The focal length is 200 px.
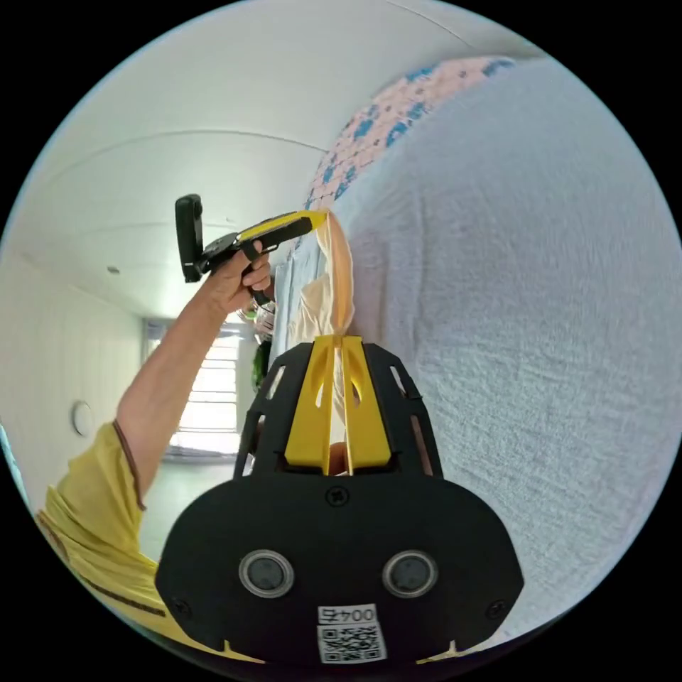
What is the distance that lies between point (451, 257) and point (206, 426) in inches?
171.66

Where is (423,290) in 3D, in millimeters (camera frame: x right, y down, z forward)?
(72, -49, 167)

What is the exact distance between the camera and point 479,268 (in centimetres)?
11.7

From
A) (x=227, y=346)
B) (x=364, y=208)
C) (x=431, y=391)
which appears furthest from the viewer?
(x=227, y=346)

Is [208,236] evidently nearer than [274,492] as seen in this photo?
No

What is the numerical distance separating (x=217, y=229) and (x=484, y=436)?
1.238 m

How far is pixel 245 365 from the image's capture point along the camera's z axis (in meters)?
3.452

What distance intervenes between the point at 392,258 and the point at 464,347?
127mm

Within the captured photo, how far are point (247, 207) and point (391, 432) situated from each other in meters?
1.016

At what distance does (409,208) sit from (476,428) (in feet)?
0.703

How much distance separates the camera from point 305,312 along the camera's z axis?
45.7 centimetres

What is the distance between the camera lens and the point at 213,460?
9.733 feet

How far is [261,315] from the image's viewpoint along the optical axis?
204.3 cm

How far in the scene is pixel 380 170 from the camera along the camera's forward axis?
21.6 centimetres

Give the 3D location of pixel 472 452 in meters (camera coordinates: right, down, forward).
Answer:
(0.095, 0.079, 0.115)

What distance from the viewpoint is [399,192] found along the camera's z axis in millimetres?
186

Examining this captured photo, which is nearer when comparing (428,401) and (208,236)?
(428,401)

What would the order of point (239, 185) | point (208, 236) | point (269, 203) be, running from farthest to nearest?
1. point (208, 236)
2. point (269, 203)
3. point (239, 185)

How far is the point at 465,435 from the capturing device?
123mm

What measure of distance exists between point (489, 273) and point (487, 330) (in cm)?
4.0

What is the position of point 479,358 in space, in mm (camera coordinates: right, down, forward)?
(96, 9, 119)

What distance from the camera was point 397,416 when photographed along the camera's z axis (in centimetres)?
7.1

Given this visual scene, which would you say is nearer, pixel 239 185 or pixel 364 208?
pixel 364 208
